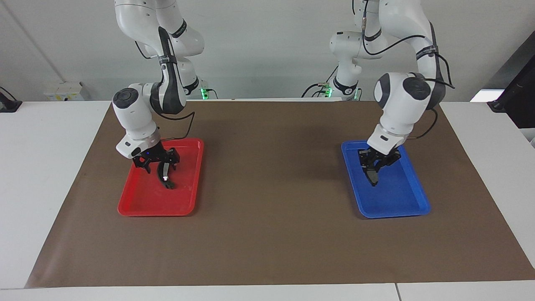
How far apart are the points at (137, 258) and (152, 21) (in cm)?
73.2
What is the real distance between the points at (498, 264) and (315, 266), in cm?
59.9
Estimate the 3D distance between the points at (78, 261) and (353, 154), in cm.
104.5
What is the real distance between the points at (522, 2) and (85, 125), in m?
2.496
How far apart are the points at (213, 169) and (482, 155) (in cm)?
113.4
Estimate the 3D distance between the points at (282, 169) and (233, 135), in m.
0.273
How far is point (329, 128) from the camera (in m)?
1.152
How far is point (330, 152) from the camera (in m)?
1.077
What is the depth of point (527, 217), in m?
0.939
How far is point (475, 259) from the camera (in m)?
0.843
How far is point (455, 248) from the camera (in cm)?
85.9
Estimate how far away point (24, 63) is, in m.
1.696
